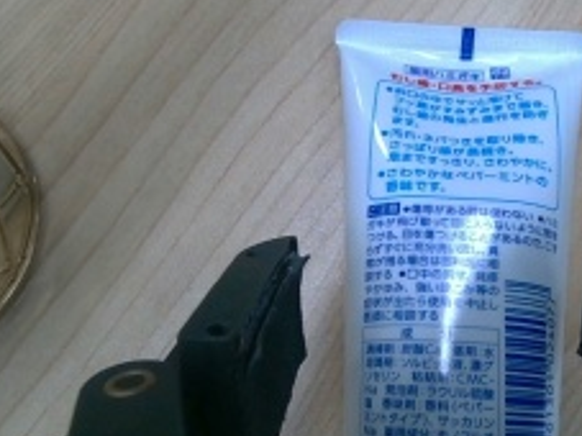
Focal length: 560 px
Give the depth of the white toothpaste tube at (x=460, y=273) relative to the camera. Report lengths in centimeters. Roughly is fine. Roughly 10 centimeters from the viewpoint.
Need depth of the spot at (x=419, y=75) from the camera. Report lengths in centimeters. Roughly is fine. Roughly 13 centimeters from the viewpoint.
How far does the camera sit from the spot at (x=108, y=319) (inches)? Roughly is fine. It's 6 inches away.
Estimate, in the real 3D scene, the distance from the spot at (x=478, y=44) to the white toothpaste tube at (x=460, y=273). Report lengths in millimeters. I get 61 millimeters.
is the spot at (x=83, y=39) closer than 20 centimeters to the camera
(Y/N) Y
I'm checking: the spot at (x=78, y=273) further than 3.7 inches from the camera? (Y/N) Y
